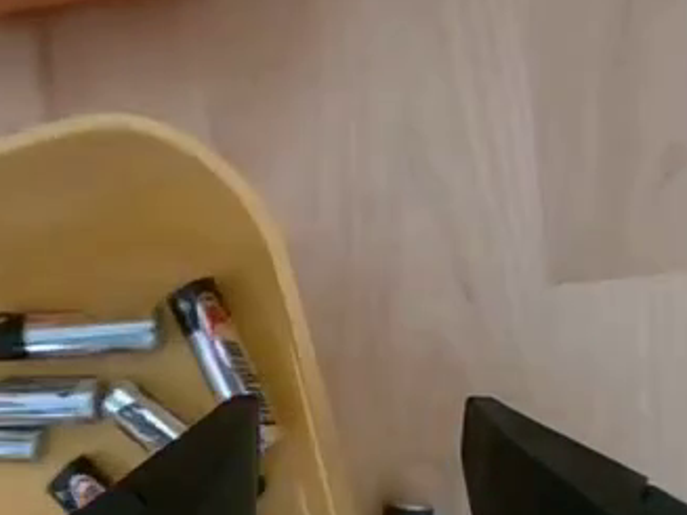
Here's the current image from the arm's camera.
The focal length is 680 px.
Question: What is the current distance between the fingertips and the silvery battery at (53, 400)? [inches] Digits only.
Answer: 4.3

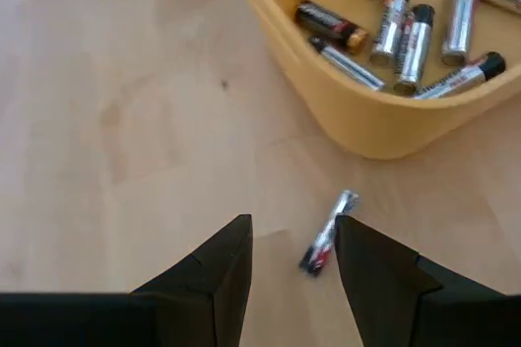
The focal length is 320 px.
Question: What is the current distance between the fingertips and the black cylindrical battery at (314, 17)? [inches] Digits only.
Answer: 5.1

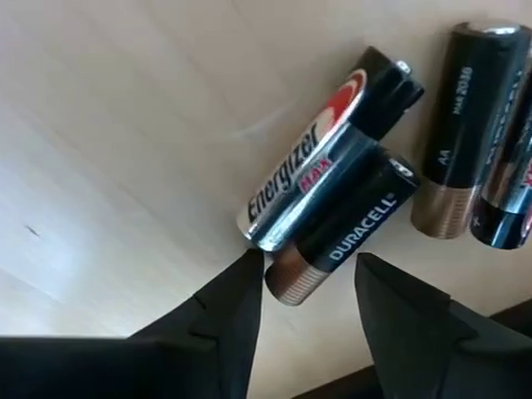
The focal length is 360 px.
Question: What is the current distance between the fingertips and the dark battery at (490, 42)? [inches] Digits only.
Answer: 2.8

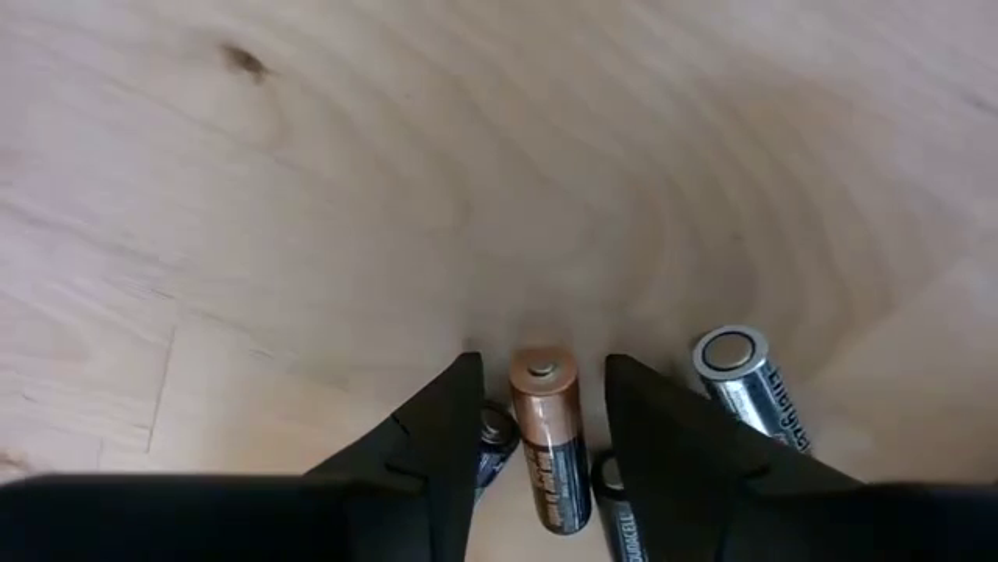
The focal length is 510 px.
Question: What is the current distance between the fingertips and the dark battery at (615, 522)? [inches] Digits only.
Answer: 1.6

